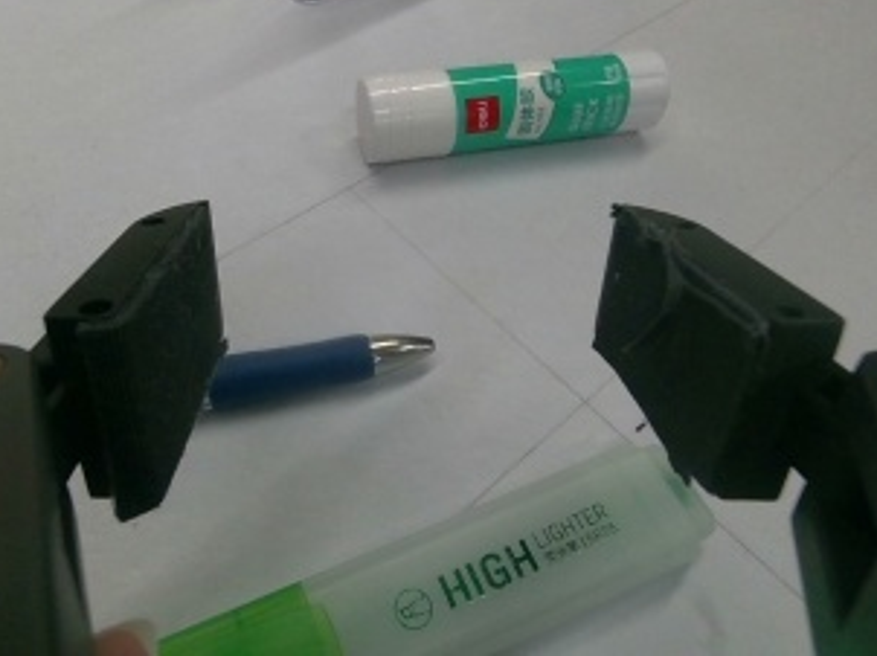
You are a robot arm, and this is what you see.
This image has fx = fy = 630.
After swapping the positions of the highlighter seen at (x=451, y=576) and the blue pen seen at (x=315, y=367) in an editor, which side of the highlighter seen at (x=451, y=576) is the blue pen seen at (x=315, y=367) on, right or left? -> right
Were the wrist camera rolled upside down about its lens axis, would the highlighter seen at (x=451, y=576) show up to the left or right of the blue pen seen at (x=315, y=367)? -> left
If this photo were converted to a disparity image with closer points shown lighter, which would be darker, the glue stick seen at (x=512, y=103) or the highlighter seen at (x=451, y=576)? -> the glue stick
